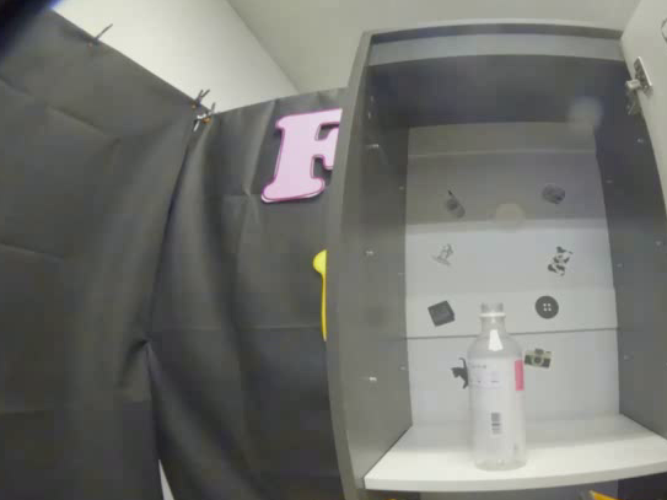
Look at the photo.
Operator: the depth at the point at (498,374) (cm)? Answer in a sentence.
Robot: The point at (498,374) sits about 36.8 centimeters away.
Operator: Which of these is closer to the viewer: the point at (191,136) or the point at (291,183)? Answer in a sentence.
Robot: The point at (291,183) is closest.
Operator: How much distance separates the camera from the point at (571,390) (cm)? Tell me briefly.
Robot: Depth: 52.7 centimeters.
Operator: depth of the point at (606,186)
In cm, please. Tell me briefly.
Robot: Close to 57.6 centimeters.
